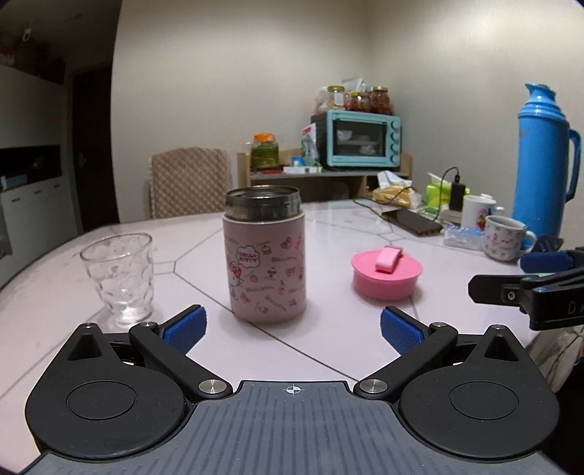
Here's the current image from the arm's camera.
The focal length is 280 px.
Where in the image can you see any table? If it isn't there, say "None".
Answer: (329,234)
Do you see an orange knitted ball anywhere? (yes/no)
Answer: no
